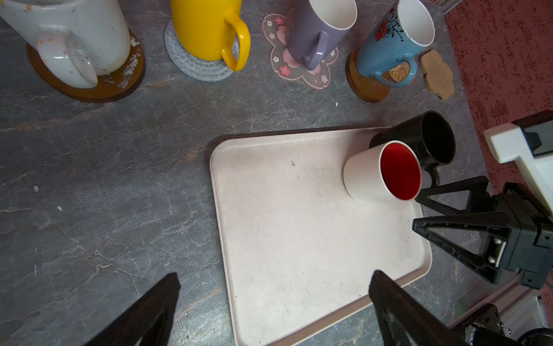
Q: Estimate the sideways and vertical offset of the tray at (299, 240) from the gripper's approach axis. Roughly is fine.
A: The sideways and vertical offset from the gripper's axis to the tray at (299, 240) is 4 cm right and 13 cm down.
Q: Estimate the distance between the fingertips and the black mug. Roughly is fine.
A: The straight-line distance between the gripper tips and the black mug is 33 cm.
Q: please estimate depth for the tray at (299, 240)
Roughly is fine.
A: Seen from the camera, the tray lies at a depth of 30 cm.
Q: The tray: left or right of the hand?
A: Relative to the gripper, the tray is on the right.
